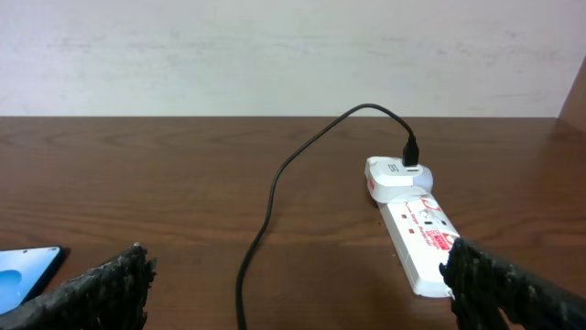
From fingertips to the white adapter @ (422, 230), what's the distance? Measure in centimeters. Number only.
25

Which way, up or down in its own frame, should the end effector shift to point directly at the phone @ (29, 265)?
down

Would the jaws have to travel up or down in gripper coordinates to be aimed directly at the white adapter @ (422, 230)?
down

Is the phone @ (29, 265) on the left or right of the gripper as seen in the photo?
left

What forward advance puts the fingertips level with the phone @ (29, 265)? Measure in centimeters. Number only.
14

